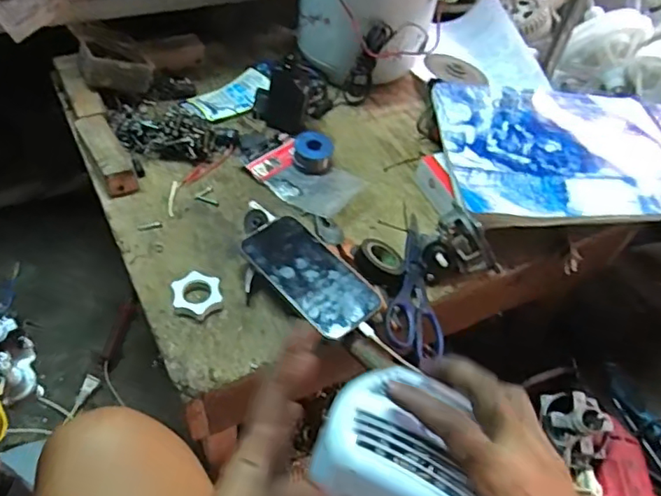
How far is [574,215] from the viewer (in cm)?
67.1

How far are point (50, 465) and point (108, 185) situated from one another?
36.1 centimetres

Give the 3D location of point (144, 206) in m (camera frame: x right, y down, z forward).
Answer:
(-0.234, -0.052, 0.689)

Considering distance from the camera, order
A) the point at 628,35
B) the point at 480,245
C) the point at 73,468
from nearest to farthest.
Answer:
the point at 73,468 < the point at 480,245 < the point at 628,35

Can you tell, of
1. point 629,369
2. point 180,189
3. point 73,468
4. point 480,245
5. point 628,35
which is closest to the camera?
point 73,468

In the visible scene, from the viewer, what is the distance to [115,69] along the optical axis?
2.499 ft

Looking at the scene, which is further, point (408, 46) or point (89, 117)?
point (408, 46)

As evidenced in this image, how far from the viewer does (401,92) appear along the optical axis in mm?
934

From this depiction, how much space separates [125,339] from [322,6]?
0.62 m

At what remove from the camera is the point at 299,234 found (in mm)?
638

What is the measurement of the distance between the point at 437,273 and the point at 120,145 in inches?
17.08

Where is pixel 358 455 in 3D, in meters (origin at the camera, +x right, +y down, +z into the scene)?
(0.015, 0.118, 0.319)

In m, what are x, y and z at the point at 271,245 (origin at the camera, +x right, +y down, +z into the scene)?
(-0.067, -0.002, 0.622)

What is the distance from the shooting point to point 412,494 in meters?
0.32

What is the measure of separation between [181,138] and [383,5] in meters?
0.34

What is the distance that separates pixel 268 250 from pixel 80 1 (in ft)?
1.78

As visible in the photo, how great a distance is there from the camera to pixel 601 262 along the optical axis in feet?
2.73

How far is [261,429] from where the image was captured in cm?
34.8

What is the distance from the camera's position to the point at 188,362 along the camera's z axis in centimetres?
55.7

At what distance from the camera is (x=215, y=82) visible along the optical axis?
2.850ft

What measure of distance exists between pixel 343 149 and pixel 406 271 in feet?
0.78

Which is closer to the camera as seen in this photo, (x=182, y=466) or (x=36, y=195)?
(x=182, y=466)
